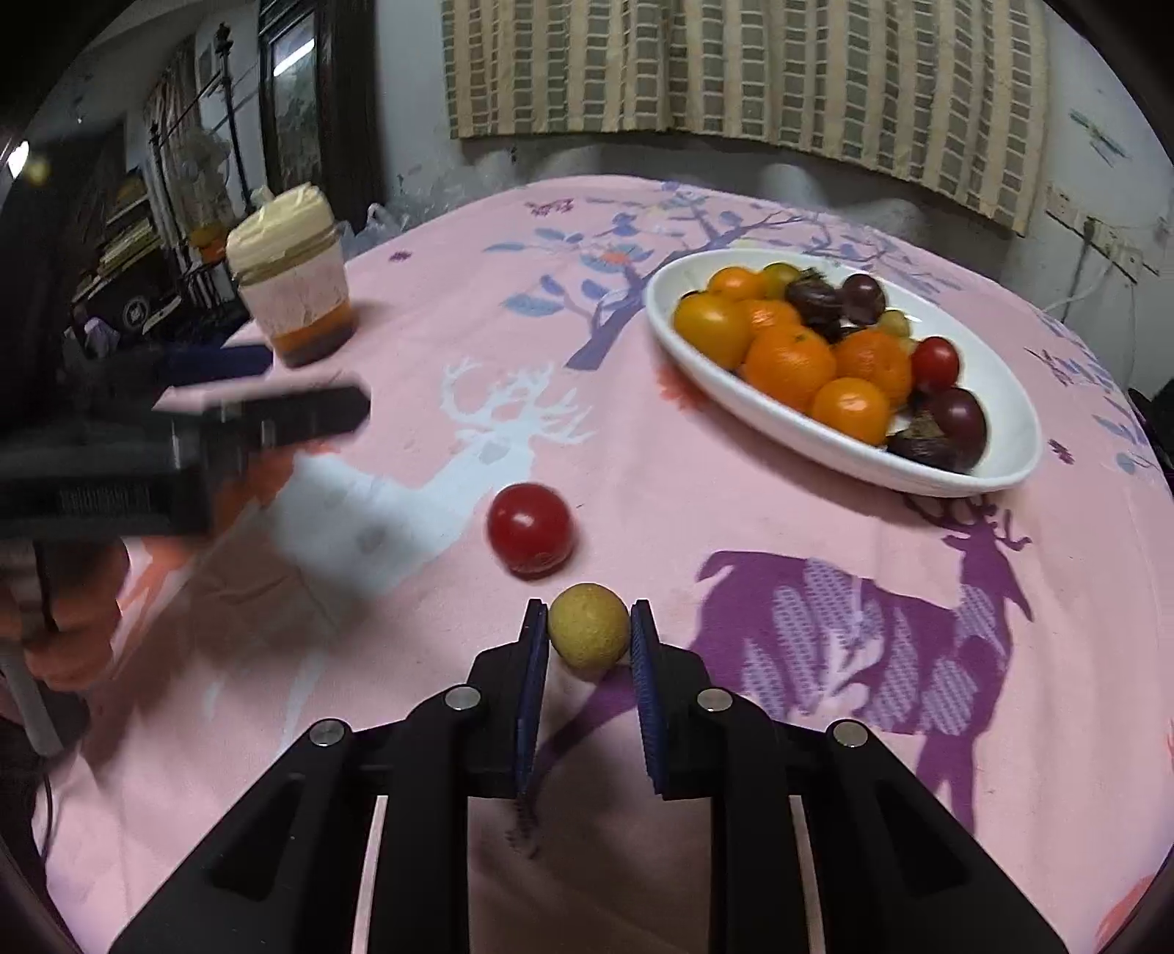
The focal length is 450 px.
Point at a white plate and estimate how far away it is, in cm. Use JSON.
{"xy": [894, 475], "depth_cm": 14.0}
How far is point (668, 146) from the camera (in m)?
0.800
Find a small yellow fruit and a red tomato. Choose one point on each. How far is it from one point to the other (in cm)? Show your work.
Small yellow fruit: pixel (588, 617), depth ≈ 11.3 cm
Red tomato: pixel (532, 531), depth ≈ 14.4 cm
Gap across the image ≈ 2.7 cm
Depth gap = 14.4 - 11.3 = 3.1 cm
Distance = sqrt(gap across the image^2 + depth gap^2) = sqrt(2.7^2 + 3.1^2) = 4.1 cm
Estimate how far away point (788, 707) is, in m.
0.119
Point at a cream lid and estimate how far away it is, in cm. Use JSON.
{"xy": [291, 220], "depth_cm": 19.6}
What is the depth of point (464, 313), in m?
0.286
